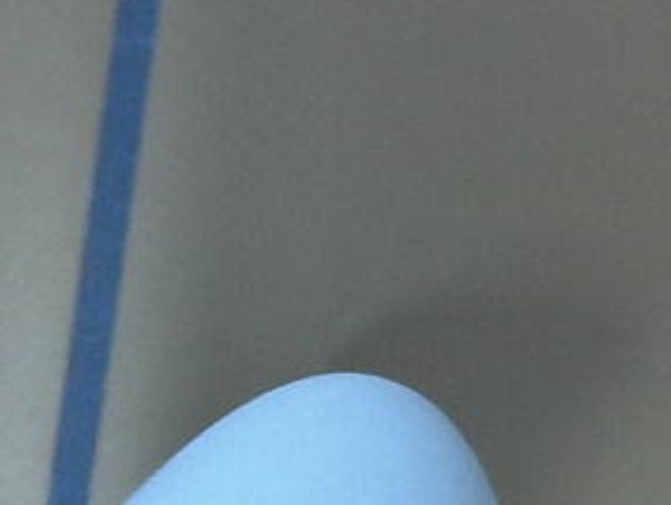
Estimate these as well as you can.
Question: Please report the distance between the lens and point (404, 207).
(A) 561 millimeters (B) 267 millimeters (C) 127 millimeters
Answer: B

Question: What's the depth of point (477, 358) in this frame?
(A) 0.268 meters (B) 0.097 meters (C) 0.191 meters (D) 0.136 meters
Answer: A

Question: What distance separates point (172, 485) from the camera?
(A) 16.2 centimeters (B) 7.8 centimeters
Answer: A

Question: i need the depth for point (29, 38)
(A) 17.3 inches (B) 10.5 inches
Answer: B

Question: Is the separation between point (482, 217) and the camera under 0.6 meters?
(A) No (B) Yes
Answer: B

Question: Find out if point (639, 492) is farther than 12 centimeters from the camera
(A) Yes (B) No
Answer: A

